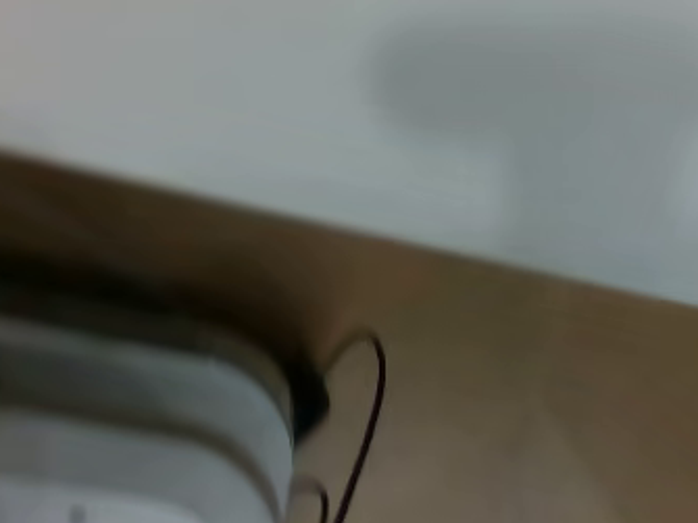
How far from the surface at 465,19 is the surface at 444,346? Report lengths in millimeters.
252 millimeters
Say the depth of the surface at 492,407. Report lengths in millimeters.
600 millimeters
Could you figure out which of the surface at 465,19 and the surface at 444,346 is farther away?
The surface at 444,346
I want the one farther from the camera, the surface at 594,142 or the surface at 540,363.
The surface at 540,363
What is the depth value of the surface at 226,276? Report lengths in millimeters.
585 millimeters
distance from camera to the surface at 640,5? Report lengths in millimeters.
368 millimeters
